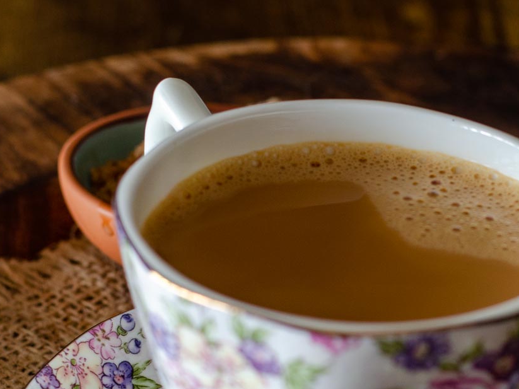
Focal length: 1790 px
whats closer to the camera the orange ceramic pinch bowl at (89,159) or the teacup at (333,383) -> teacup
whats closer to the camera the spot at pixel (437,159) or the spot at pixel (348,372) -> spot at pixel (348,372)
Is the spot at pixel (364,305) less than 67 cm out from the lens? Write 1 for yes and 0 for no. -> 1
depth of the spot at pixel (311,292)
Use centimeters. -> 36.1
